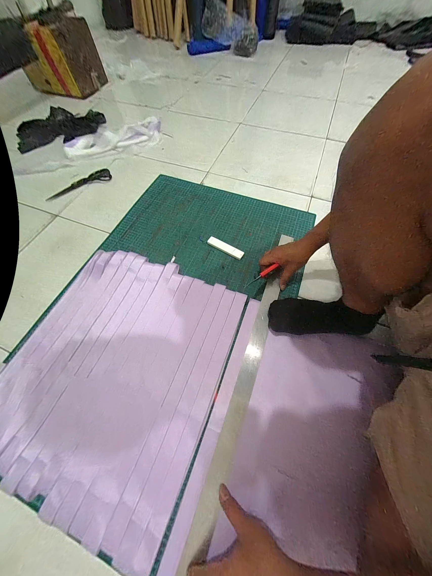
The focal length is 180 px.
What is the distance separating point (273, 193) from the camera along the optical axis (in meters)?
0.67

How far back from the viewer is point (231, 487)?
0.33 metres

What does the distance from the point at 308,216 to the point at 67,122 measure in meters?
1.10

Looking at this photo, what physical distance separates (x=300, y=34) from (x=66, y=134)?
203.3 centimetres

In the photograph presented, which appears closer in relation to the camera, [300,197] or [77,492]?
[77,492]

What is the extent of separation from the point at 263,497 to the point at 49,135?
1400 millimetres

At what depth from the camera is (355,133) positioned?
16.7 cm

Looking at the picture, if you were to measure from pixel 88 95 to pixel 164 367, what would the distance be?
1437 mm

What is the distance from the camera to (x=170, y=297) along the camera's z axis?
47.1cm

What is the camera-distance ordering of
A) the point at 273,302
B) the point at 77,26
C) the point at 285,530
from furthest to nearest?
the point at 77,26, the point at 273,302, the point at 285,530

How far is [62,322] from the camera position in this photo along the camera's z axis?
46.3 centimetres

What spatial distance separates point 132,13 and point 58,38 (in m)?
1.09

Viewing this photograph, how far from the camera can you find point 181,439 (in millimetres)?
360

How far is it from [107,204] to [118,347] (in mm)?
518

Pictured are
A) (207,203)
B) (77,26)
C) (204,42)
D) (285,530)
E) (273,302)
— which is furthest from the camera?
(204,42)

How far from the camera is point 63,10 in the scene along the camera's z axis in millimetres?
868

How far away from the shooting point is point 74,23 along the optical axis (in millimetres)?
810

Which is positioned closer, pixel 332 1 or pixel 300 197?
pixel 300 197

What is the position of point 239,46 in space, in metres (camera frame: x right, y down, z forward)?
(0.164, -1.653, 1.265)

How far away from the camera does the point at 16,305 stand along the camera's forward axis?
1.621 feet

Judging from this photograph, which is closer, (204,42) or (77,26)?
(77,26)

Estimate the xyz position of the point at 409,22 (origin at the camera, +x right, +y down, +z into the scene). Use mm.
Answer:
(1390, -1907, 1324)

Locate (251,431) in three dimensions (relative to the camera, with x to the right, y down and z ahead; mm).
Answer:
(70, 286, 367)
